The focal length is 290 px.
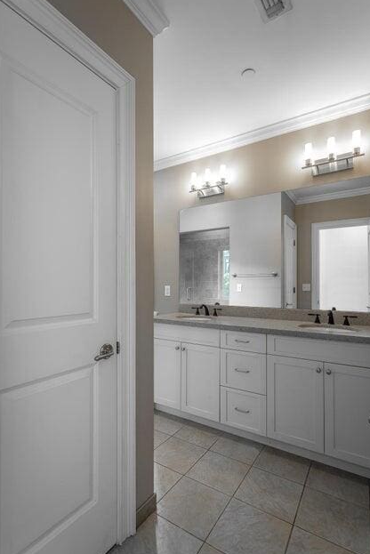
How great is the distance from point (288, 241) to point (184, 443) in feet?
6.22

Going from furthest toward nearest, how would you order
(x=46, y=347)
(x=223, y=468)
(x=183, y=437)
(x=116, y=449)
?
(x=183, y=437) > (x=223, y=468) > (x=116, y=449) > (x=46, y=347)

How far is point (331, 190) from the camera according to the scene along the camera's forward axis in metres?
2.44

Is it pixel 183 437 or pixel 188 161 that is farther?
pixel 188 161

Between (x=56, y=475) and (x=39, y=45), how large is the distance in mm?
1587

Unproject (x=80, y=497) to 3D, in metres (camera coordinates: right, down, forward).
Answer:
(-0.43, 0.91, 1.17)

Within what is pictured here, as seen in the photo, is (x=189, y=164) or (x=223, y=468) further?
(x=189, y=164)

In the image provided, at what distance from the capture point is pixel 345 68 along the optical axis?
1.97m

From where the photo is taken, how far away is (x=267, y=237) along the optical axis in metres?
2.71

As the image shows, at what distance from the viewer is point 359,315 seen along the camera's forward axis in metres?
2.29

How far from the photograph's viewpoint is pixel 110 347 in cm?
132

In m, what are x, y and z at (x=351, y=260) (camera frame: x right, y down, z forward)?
(1.37, -0.14, 2.36)

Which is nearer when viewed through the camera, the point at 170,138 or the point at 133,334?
the point at 133,334

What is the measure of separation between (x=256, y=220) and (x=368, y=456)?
1.98 m

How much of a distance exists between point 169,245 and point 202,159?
1.01 metres

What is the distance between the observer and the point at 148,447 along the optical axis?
1.51 metres

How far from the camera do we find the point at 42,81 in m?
1.06

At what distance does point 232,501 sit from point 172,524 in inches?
14.2

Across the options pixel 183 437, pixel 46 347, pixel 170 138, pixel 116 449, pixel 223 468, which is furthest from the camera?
pixel 170 138

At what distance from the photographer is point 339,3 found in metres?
1.53

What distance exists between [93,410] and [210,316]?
1816 millimetres

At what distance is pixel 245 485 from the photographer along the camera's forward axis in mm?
1744

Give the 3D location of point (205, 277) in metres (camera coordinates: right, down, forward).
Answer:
(0.21, 0.01, 3.06)
